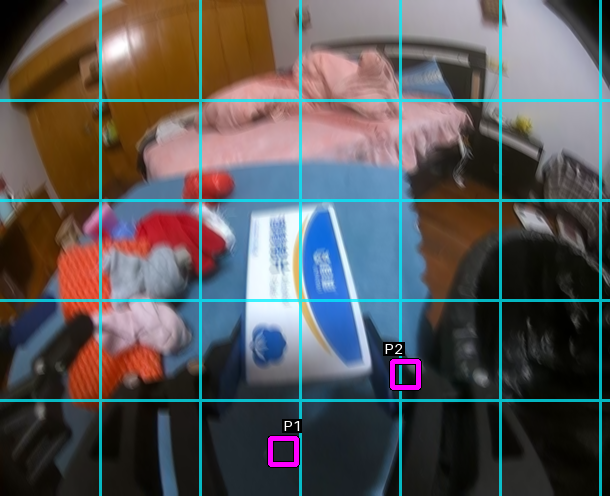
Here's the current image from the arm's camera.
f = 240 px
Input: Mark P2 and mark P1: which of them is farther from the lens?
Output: mark P1
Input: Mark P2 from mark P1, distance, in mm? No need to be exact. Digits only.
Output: 89
